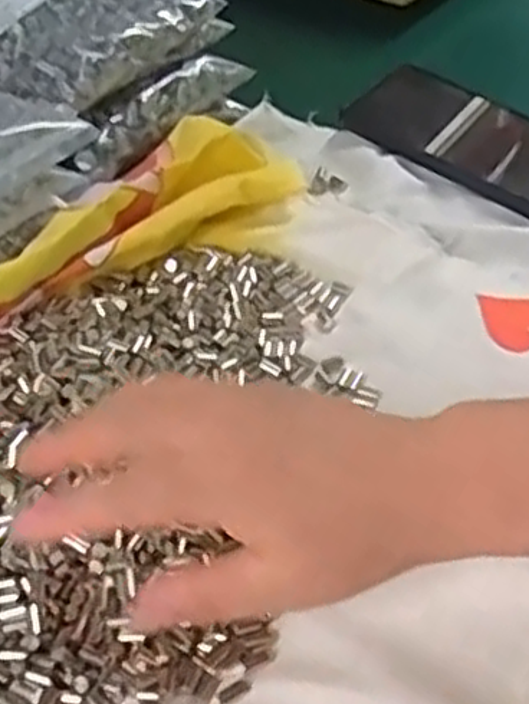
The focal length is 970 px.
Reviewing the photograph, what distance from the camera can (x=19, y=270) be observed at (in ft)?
1.563

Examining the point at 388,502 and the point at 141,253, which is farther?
the point at 141,253

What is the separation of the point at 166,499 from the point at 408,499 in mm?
79

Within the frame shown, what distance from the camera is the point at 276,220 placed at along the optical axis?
21.68 inches

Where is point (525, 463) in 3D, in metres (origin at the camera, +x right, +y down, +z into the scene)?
(0.087, 0.037, 0.318)

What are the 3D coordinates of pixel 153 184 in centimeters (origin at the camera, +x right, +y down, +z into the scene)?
(-5.9, -9.0, 51.8)

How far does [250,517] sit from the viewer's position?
0.315 metres

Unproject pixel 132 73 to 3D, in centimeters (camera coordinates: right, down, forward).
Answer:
(-7.3, -15.5, 53.6)

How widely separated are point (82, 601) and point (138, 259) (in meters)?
0.202

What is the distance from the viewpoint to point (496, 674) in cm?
36.1

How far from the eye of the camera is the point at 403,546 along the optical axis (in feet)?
1.047

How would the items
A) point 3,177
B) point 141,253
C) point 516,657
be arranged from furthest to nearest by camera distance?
point 141,253 > point 3,177 > point 516,657

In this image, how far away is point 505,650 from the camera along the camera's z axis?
14.48 inches

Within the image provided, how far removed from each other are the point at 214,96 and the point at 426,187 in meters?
0.140

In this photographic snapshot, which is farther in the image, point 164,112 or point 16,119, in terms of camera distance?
point 164,112

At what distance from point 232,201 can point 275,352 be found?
3.90 inches

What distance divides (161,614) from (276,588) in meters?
0.039

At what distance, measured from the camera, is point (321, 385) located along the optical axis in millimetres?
467

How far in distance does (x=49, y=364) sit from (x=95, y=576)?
11.2 centimetres

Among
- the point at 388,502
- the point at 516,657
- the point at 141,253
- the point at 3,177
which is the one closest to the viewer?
the point at 388,502

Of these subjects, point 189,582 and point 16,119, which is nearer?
point 189,582

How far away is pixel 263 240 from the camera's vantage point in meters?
0.542

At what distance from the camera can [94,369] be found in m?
0.455
